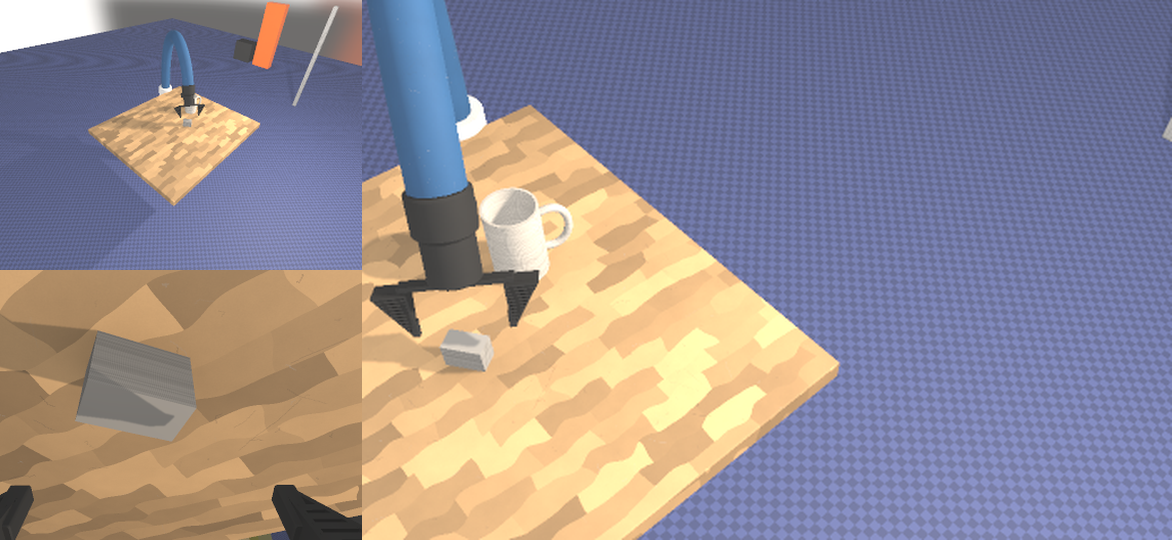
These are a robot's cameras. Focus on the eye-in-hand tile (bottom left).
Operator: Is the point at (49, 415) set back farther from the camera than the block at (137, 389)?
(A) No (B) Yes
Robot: (B)
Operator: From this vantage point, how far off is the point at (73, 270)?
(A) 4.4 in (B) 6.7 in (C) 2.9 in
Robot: (A)
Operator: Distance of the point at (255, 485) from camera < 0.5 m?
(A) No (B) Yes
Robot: (B)
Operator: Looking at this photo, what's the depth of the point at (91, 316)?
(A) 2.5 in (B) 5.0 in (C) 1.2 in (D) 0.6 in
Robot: (B)
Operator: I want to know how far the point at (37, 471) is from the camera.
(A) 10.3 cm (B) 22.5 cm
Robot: (B)
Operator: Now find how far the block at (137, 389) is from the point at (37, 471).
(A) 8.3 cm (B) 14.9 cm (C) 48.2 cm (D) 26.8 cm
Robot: (B)
